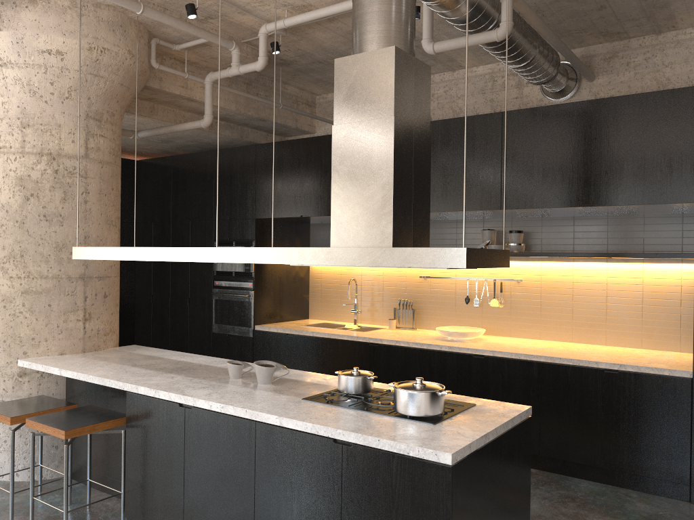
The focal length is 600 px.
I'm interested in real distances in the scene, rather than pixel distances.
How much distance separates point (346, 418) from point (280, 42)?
3663mm

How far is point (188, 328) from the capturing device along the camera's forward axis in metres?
7.49

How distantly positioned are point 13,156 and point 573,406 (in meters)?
4.78

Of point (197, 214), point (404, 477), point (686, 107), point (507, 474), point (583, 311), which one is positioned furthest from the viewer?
point (197, 214)

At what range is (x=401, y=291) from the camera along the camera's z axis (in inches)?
272

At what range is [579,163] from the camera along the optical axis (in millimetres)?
4798

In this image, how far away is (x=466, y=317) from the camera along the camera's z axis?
6.44 m

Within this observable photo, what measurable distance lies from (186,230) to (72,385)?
126 inches

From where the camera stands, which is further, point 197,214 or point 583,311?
point 197,214

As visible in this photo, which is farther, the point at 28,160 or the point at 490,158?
the point at 490,158

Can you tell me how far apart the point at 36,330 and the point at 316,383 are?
2.34 m

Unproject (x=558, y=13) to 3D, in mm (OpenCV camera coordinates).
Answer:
(1755, -2047, 4981)

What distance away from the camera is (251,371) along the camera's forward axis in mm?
4125

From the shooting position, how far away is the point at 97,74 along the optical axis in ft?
15.5

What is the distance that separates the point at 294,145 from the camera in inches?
256

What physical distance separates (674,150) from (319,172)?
3300 millimetres

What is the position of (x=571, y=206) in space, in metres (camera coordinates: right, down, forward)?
(1.81, -0.43, 4.83)

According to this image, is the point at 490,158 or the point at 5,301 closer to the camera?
the point at 5,301

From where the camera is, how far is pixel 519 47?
15.0 ft

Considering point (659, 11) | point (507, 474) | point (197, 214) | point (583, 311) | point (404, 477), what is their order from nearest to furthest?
point (404, 477) < point (507, 474) < point (659, 11) < point (583, 311) < point (197, 214)

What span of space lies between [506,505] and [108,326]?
351 cm

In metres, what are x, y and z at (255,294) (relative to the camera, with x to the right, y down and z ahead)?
(-1.05, 0.40, 6.87)

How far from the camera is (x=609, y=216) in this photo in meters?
5.61
